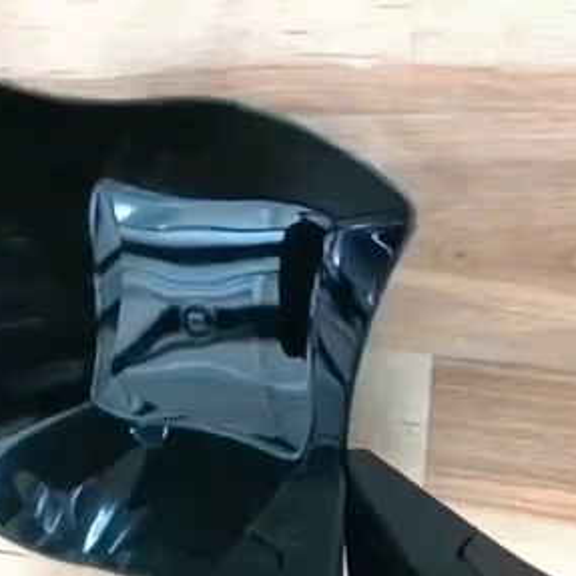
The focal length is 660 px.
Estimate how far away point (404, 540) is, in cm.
7.2
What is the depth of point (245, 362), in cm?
11.8
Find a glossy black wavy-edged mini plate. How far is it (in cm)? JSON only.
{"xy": [147, 249], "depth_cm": 11.9}
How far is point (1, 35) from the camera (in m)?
0.14
